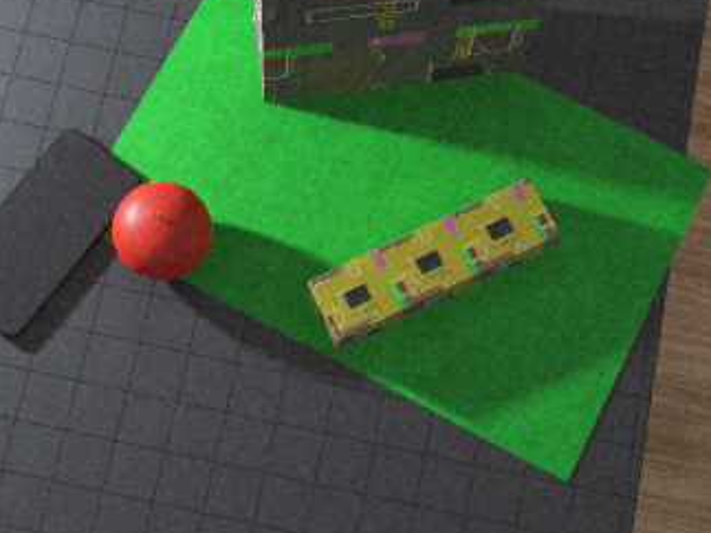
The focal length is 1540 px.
The phone at (40, 234) lies at roughly 1.112 m from the camera.
By my estimate, the spot at (663, 93) is 1.173 m from the camera.
Relative to the camera, the spot at (91, 243) sits at a depth of 1.113 m.
Looking at the spot at (690, 430) and the spot at (49, 278), the camera sits closer to the spot at (49, 278).
A straight line from the phone at (40, 234) to the spot at (293, 241) would be 0.184 m long.
Seen from the camera, the spot at (522, 236) lies at a depth of 1.100 m.
The distance between the lens and the spot at (456, 78) is 1.165 m.
